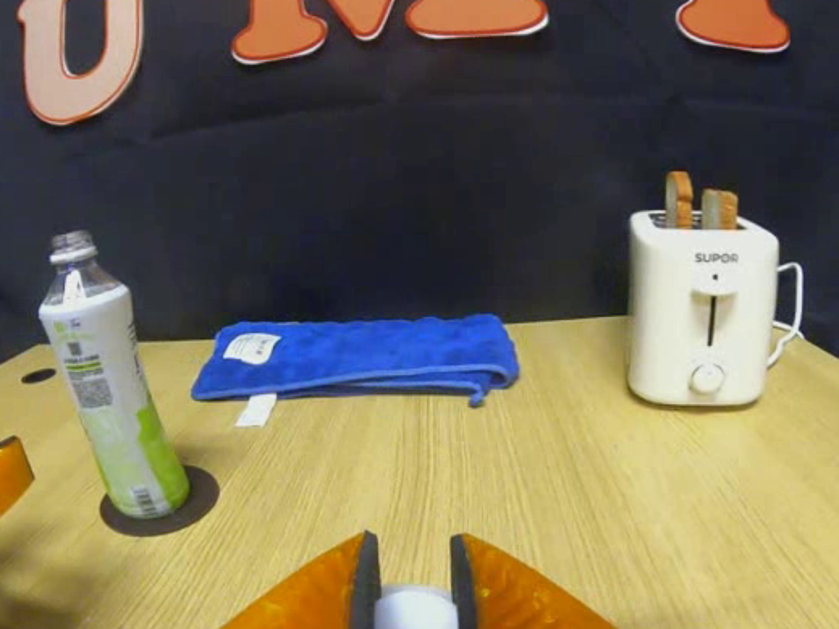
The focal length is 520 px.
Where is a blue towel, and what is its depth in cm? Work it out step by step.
Pixel: (377, 353)
Endpoints: (207, 360), (516, 360)
Span in pixels = 516 - 207 = 309 px
Real span ≈ 35.7 cm
Depth = focal length * real span / span in pixels = 520 * 35.7 / 309 = 60.1 cm
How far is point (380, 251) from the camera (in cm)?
67.5
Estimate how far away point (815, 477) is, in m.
0.27
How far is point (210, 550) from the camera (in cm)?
28.9
